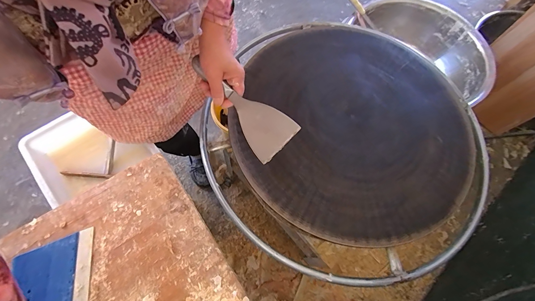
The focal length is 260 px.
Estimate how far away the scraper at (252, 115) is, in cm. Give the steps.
Opposite edges: (194, 57), (284, 147)
True size ≈ 22.5 cm
Apparent size = √((284 − 194)² + (147 − 57)²) = 127 px
Depth = focal length × true size / apparent size = 260 × 22.5 / 127 = 46.1 cm
